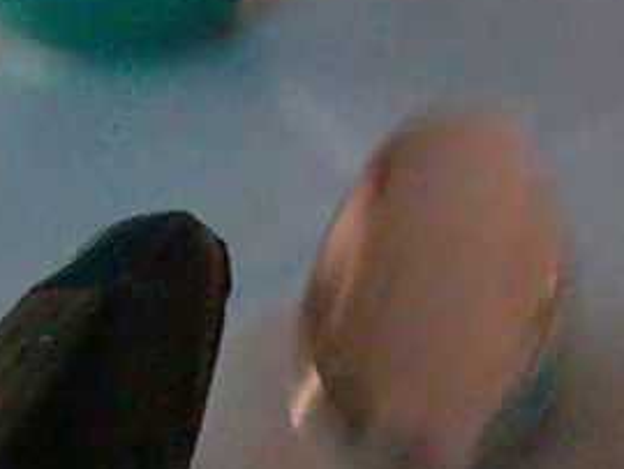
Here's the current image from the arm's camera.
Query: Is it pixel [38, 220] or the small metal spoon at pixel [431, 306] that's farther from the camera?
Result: Pixel [38, 220]
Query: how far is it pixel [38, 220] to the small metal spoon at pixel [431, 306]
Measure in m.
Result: 0.082 m
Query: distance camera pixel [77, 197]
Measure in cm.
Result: 18.0 cm
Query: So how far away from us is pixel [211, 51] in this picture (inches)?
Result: 9.0 in
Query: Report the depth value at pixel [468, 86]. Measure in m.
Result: 0.208 m
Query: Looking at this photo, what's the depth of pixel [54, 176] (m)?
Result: 0.186 m
